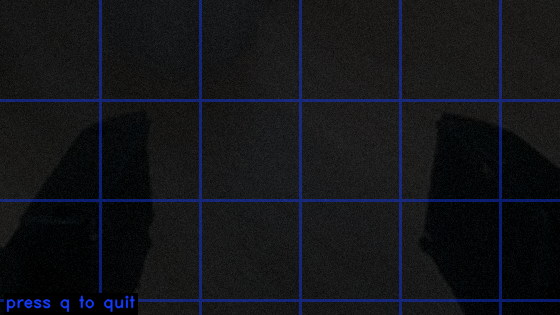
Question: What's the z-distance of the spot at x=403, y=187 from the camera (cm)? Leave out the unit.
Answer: 26.6

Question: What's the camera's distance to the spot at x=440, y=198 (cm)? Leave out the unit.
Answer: 10.3

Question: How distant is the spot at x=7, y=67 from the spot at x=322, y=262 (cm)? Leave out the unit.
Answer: 16.3

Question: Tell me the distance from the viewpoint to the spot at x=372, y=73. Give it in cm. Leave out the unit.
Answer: 29.1

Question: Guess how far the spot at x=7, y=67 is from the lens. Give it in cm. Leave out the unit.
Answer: 27.0

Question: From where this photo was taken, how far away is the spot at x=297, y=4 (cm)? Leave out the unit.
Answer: 30.6

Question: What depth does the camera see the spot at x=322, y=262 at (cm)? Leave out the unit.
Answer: 24.6

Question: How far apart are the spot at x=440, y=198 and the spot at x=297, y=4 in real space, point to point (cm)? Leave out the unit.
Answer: 22.0

